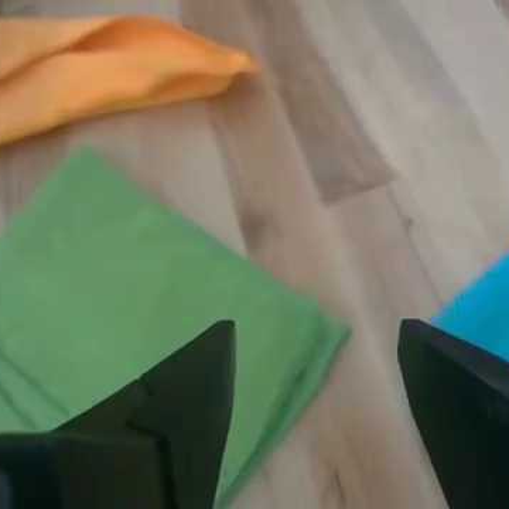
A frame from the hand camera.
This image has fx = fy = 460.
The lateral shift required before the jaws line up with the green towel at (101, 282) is 10 centimeters left.
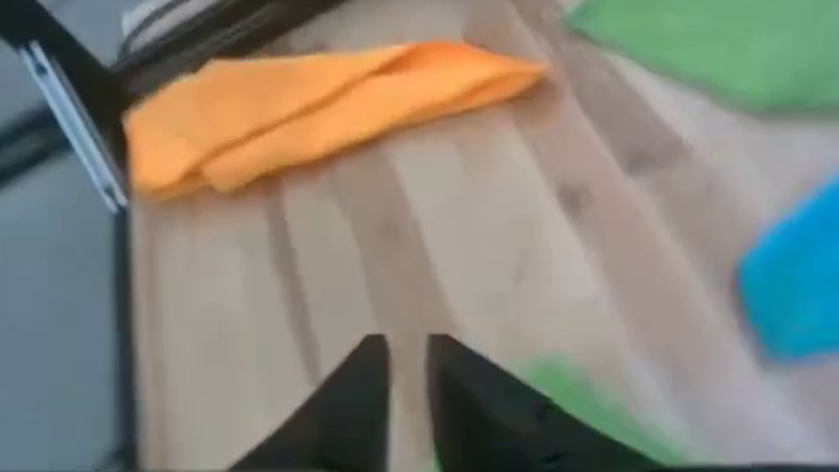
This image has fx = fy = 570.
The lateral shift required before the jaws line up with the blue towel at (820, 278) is 22 centimeters right.
